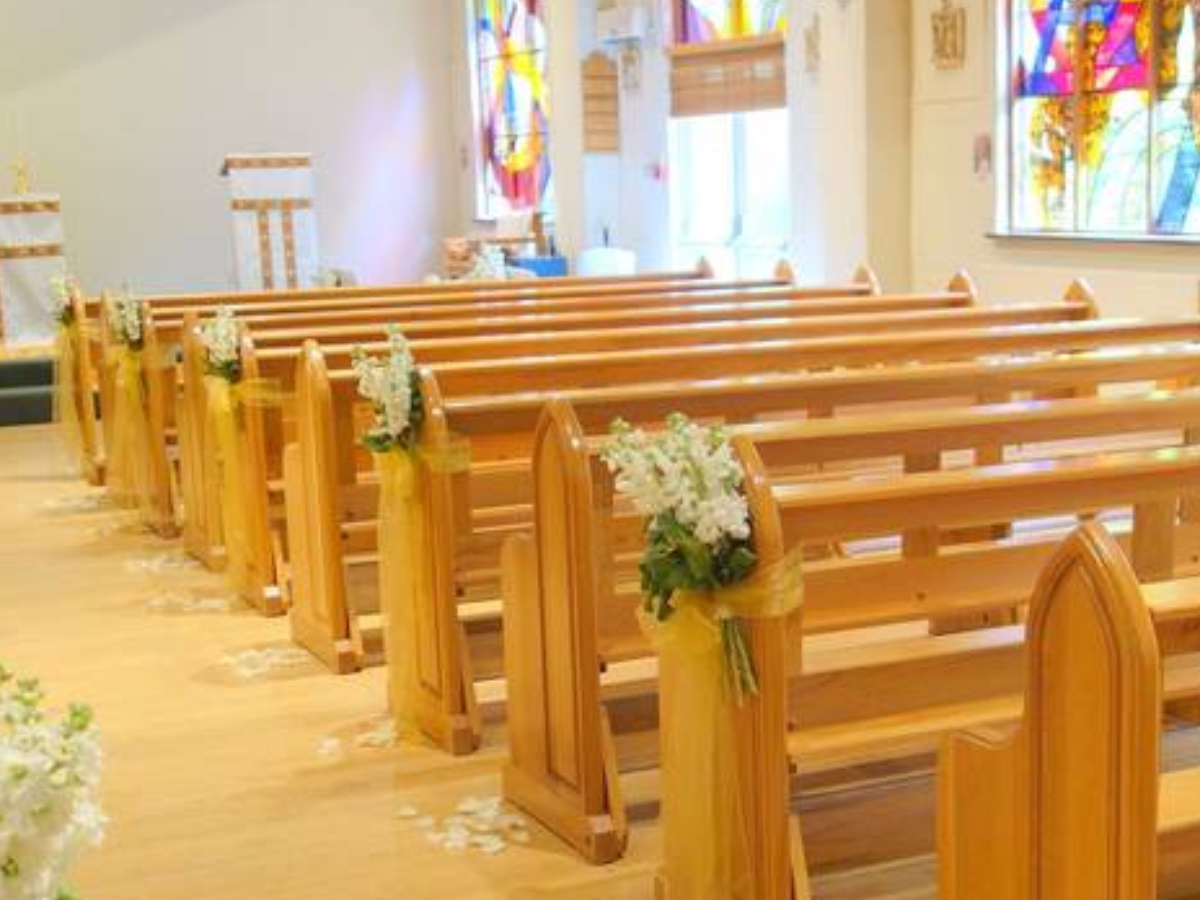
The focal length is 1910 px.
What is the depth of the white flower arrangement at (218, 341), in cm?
629.3
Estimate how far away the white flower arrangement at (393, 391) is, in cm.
473.8
